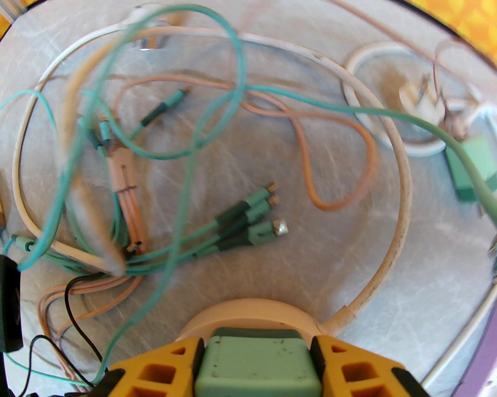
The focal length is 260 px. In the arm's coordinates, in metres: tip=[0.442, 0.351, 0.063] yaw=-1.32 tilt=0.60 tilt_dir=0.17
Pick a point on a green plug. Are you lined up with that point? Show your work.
Green plug: at (252, 373)
Spot straight below the gripper: (255, 342)
Error right in the picture ≈ -0.002 m
Error up in the picture ≈ -0.001 m
Picture right, in the arm's axes = (cos(yaw), sin(yaw)) = (cos(-1.32), sin(-1.32)) = (0.248, -0.969)
Picture up, in the arm's axes = (-sin(yaw), cos(yaw)) = (0.969, 0.248)
Move = error right × picture right + error up × picture up = -0.002 × (0.248, -0.969) + (-0.001) × (0.969, 0.248) = (-0.001, 0.002) m
New position = tip + move = (0.442, 0.351) + (-0.001, 0.002) = (0.441, 0.353) m
Distance to move = √((-0.001)² + 0.002²) = 0.002 m
Lined up (within 0.02 m)? 0.002 < 0.02, so yes
